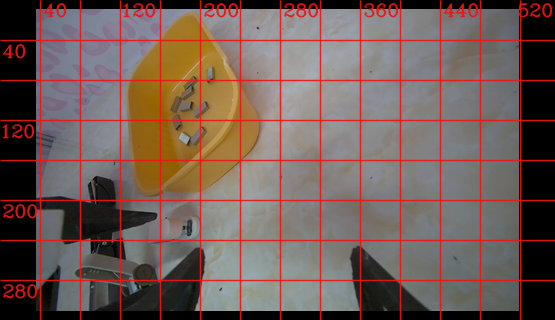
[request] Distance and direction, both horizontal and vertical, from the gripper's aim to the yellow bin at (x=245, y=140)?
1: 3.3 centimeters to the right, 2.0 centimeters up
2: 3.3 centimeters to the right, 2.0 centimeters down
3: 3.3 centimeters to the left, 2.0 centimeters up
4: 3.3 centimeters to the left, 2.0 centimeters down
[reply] 3
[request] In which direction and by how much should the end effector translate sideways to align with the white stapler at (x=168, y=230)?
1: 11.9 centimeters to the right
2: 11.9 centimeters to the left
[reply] 2
